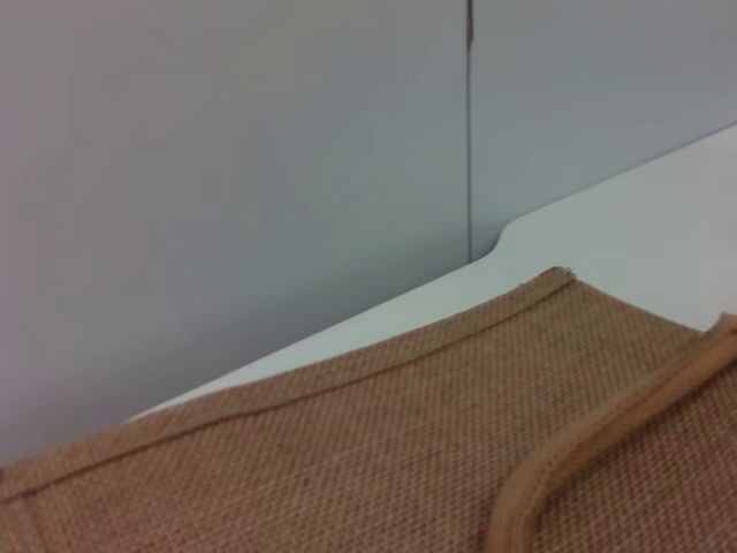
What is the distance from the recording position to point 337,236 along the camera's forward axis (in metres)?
0.35

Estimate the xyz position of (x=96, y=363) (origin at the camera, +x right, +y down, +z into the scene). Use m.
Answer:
(-0.111, 0.035, 0.297)

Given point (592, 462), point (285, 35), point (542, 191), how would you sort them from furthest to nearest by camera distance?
point (542, 191)
point (285, 35)
point (592, 462)

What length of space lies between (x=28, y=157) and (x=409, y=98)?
0.592 ft

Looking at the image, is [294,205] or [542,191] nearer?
[294,205]

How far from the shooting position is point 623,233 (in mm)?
406

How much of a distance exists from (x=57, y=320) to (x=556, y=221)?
287 millimetres

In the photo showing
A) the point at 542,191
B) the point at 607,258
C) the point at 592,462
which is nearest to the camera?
the point at 592,462

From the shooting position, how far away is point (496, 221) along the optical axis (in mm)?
426

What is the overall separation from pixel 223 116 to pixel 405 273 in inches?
5.68

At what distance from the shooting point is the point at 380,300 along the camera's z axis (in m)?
0.39

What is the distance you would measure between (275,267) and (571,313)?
140 mm

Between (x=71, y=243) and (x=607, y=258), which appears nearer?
(x=71, y=243)

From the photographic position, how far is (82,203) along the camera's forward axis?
27.0cm

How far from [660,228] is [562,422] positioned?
192 millimetres

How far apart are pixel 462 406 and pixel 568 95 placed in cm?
24.6

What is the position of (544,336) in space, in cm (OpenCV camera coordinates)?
(8.0, 2.5, 30.8)

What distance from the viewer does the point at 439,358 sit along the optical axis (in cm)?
30.0

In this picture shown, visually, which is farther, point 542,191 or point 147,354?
point 542,191

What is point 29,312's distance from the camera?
0.27m

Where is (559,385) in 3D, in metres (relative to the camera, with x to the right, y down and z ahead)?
(0.079, 0.042, 0.280)

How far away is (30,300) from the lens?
27.0cm

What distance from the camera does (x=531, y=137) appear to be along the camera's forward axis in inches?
16.66
